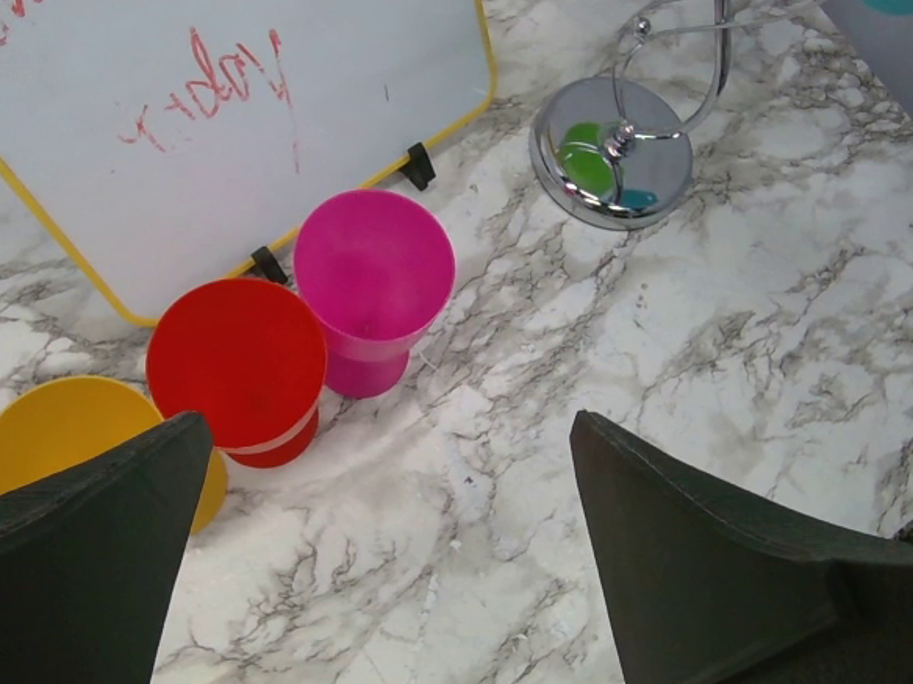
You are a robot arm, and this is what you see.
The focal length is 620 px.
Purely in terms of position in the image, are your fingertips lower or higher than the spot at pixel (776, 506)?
higher
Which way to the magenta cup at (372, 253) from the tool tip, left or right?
left
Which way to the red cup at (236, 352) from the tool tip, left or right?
left
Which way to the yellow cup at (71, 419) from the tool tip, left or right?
left
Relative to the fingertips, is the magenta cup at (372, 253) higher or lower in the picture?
higher
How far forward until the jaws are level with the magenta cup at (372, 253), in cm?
20.4 cm
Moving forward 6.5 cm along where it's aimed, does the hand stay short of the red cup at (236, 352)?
yes
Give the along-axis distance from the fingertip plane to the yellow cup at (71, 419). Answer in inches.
3.3 in
